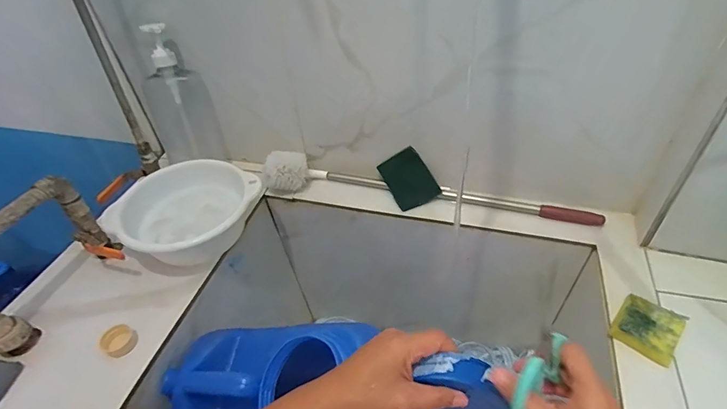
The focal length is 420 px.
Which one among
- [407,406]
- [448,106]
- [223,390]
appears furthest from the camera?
[448,106]

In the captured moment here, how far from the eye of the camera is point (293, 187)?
766mm

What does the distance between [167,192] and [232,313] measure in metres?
0.23

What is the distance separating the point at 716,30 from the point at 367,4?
449 mm

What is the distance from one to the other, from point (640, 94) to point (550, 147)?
13.7cm

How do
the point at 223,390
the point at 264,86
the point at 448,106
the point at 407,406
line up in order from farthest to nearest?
the point at 264,86 → the point at 448,106 → the point at 223,390 → the point at 407,406

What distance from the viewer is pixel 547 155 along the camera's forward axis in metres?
0.65

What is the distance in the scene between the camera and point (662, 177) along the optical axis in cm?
61.0

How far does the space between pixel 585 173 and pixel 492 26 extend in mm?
274

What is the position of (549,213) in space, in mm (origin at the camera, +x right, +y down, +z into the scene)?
(312, 15, 680)

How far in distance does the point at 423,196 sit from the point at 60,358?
0.57 metres

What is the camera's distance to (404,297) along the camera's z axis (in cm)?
82.9

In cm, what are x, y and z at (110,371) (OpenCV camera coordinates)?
(-32.4, 21.4, 55.7)

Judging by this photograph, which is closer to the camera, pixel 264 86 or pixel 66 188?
pixel 66 188

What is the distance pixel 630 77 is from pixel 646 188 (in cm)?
19.3

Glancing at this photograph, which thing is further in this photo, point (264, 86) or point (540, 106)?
point (264, 86)

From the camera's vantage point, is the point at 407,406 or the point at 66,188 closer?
the point at 407,406

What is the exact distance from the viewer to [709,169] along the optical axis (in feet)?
1.73

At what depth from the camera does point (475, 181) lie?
73.0cm

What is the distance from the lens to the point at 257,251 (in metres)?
0.78

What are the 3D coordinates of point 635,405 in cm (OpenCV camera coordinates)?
(32.3, 23.8, 47.6)

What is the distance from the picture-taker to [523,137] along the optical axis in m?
0.65

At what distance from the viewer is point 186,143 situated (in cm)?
79.0
